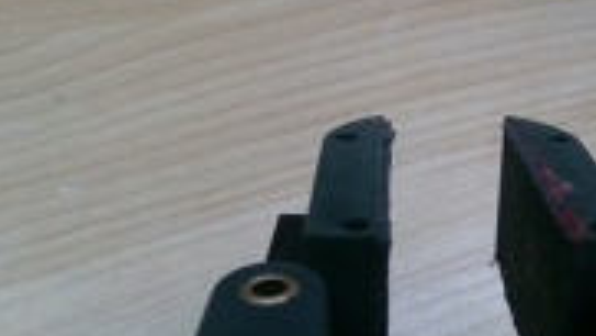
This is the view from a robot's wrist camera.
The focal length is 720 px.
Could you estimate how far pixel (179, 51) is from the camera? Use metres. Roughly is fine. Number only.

0.20

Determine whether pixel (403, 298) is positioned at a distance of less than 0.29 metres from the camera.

yes

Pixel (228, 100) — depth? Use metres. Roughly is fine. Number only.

0.19

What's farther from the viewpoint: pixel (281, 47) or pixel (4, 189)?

pixel (281, 47)

